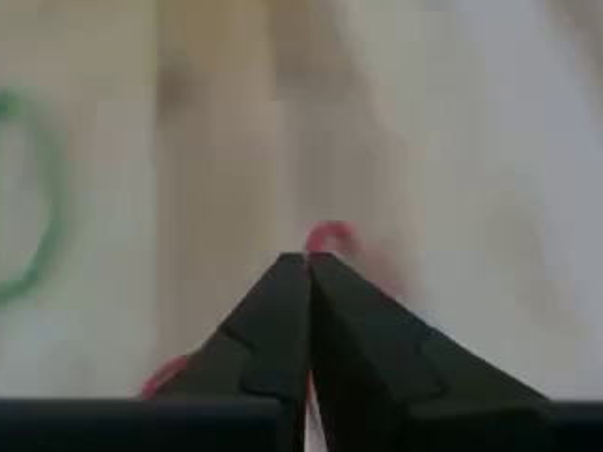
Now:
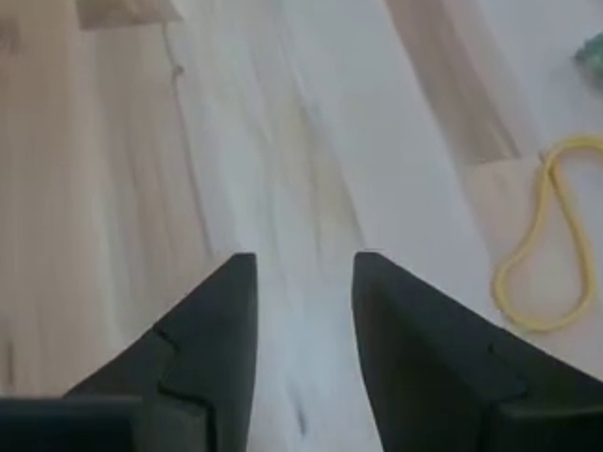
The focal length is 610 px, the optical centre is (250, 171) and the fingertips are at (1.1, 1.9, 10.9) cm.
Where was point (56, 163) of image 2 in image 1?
[246, 229]
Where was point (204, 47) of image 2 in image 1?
[397, 115]
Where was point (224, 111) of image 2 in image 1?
[417, 180]
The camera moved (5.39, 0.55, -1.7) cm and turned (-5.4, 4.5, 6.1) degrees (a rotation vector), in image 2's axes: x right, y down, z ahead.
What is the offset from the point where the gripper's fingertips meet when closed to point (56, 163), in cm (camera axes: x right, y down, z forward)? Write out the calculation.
In image 1: (246, 229)
Lens distortion: small
Corrected for the turn = (246, 229) rotated by (5.4, -4.5, -6.1) degrees = (201, 174)
Parallax in x = 201 − 56 = 145 px
Pixels from centre = 201 − 250 = -49 px
Depth = (focal length × move right − pixels from centre × move ahead) / parallax = (610 × 5.39 − (-49) × (-1.7)) / 145 = (3287.9 − 83.3) / 145 = 3204.6 / 145 = 22.1 cm
Right of the camera = (x − centre x) × depth / focal length = (56 − 250) × 22.1 / 610 = -7.0 cm
Down from the camera = (y − centre y) × depth / focal length = (163 − 171) × 22.1 / 610 = -0.3 cm
Offset = (right, down, depth) − fingertips = (-7.0, -0.3, 22.1) − (1.1, 1.9, 10.9) = (-8.1, -2.2, 11.2) cm
Would the fingertips close on that exact spot? no
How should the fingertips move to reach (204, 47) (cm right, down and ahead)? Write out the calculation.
In image 1: (397, 115)
Lens distortion: small
Corrected for the turn = (397, 115) rotated by (5.4, -4.5, -6.1) degrees = (339, 45)
Parallax in x = 339 − 204 = 135 px
Pixels from centre = 339 − 250 = 89 px
Depth = (focal length × move right − pixels from centre × move ahead) / parallax = (610 × 5.39 − 89 × (-1.7)) / 135 = (3287.9 − (-151.3)) / 135 = 3439.2 / 135 = 25.5 cm
Right of the camera = (x − centre x) × depth / focal length = (204 − 250) × 25.5 / 610 = -1.9 cm
Down from the camera = (y − centre y) × depth / focal length = (47 − 171) × 25.5 / 610 = -5.2 cm
Offset = (right, down, depth) − fingertips = (-1.9, -5.2, 25.5) − (1.1, 1.9, 10.9) = (-3.0, -7.1, 14.6) cm
Would the fingertips close on that exact spot? no
